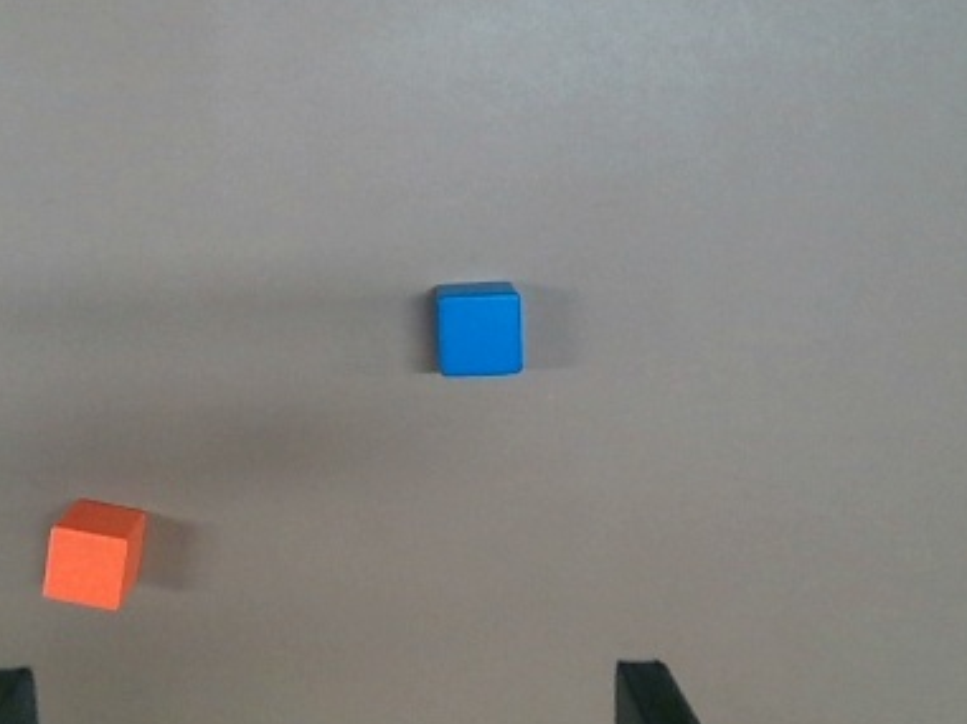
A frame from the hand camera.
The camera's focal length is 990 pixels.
Sideways and up-down adjustment to point the claw at the blue block at pixel (478,316)? right: 66 millimetres / up: 14 millimetres
What is the forward (approach-axis) distance from the jaw tips to the blue block at pixel (478,316)? 424 millimetres
